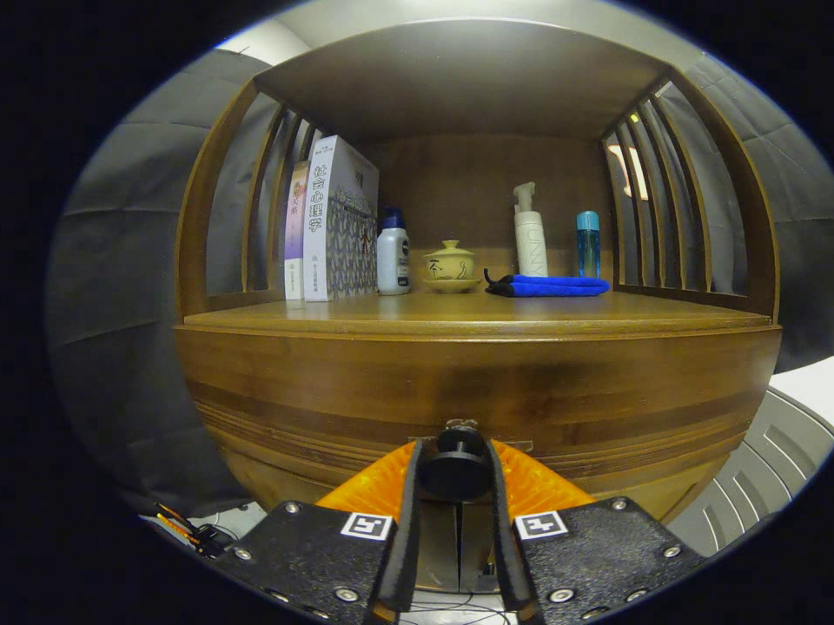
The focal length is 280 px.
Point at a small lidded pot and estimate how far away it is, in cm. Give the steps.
Pixel: (450, 265)
Opposite edges: (425, 266), (475, 266)
Size in the image = 475 - 425 = 50 px
Real size ~ 7.1 cm
Depth = focal length * real size / size in the image = 280 * 7.1 / 50 = 39.8 cm
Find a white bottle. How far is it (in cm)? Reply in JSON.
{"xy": [393, 253], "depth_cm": 36.8}
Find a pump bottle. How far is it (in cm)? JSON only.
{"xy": [530, 233], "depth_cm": 40.5}
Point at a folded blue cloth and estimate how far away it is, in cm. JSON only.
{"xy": [549, 285], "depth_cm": 32.8}
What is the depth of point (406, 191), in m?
0.486
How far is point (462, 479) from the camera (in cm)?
11.8
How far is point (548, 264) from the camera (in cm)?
49.4
